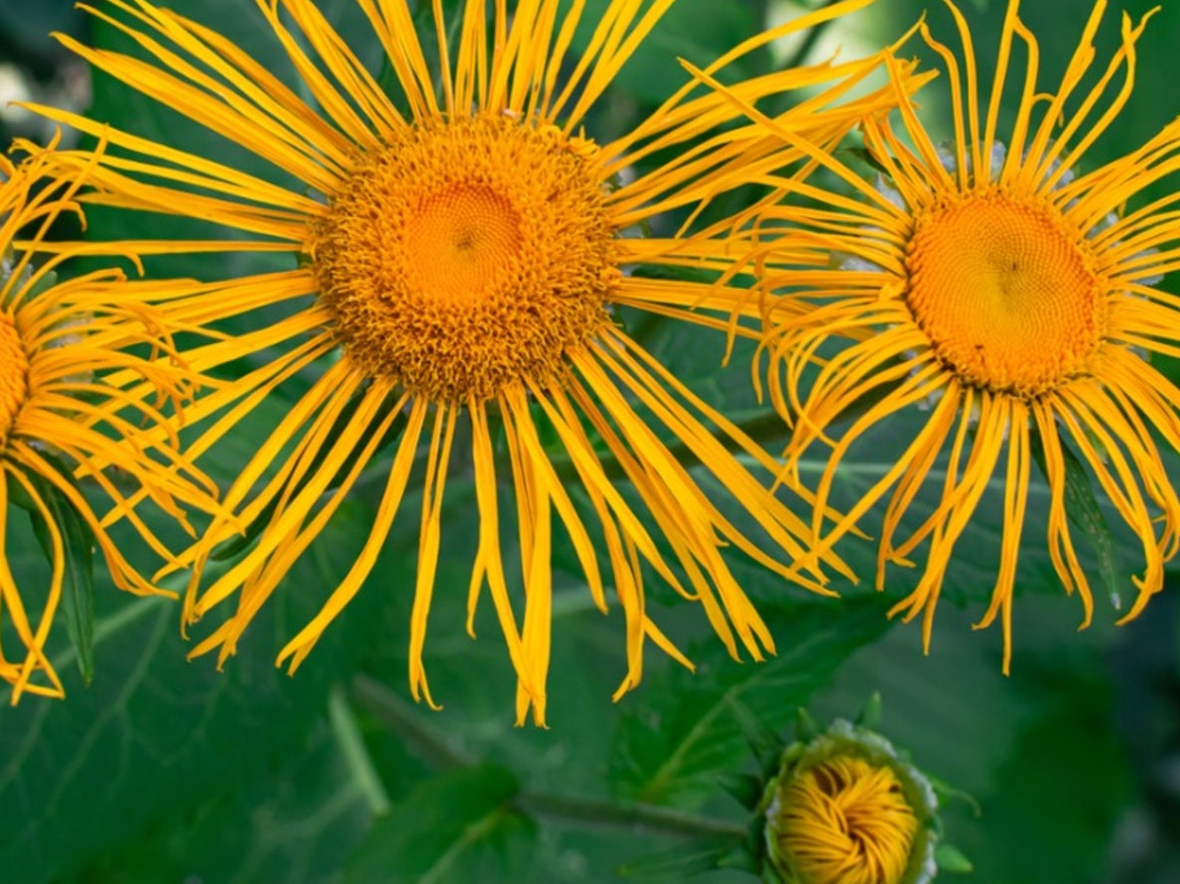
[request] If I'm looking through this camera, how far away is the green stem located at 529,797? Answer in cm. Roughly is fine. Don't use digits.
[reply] twenty-seven centimetres
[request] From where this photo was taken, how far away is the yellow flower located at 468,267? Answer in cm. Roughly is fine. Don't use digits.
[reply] twenty-three centimetres
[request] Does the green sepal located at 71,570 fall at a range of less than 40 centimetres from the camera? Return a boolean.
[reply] true
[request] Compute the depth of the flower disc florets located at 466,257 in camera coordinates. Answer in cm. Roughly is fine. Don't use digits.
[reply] twenty-three centimetres
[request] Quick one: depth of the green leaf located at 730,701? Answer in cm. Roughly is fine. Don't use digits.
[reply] twenty-three centimetres
